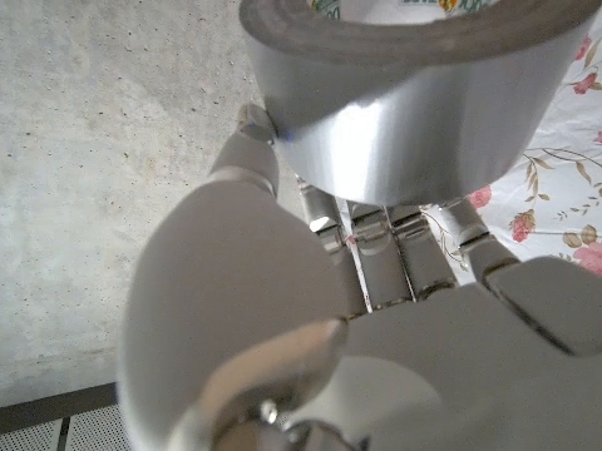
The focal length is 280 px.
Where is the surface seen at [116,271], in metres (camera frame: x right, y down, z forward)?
(-0.544, 0.126, 0.887)

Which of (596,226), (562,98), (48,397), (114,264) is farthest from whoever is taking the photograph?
(48,397)

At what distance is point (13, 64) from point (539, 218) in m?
0.96

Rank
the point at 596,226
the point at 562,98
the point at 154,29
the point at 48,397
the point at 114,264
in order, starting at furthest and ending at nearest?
the point at 48,397
the point at 114,264
the point at 154,29
the point at 562,98
the point at 596,226

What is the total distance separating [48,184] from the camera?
0.71 meters

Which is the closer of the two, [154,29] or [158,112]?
[154,29]

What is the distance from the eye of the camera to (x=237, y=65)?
726 millimetres

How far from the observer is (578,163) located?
0.35m

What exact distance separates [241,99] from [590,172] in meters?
0.73

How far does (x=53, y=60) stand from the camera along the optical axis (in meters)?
0.61

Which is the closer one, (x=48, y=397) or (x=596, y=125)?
(x=596, y=125)

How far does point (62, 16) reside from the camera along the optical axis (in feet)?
1.91

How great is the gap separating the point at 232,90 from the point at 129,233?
18.44 inches

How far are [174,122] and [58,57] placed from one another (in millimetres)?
220

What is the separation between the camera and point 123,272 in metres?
0.90

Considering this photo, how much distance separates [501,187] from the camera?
442mm

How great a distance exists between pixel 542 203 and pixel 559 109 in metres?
0.12

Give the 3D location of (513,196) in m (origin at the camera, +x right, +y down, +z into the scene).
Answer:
(0.348, -0.044, 0.424)

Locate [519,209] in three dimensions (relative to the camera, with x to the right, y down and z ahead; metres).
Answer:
(0.351, -0.023, 0.414)

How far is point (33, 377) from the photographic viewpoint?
95.8 centimetres

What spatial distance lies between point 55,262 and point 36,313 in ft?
0.57

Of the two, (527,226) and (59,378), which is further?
(59,378)

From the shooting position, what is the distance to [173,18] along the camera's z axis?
25.20 inches
